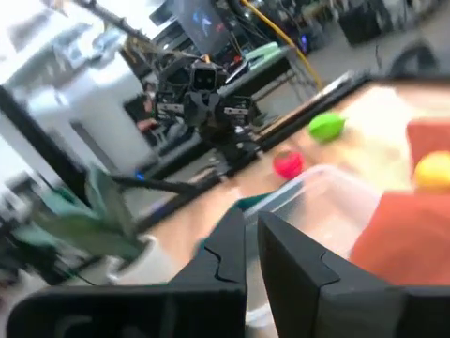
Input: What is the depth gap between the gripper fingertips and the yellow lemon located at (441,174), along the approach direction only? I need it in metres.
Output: 0.178 m
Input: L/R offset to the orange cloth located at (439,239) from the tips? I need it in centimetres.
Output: Right 14.2 cm
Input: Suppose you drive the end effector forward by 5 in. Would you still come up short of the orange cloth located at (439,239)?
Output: No
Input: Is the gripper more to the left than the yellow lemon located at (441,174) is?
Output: Yes
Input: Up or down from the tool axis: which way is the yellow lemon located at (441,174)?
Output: Down
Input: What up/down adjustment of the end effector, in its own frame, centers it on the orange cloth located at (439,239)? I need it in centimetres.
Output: Down 6.1 cm
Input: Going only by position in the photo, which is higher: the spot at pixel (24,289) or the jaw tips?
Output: The jaw tips
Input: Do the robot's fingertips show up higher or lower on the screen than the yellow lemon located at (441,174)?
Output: Lower
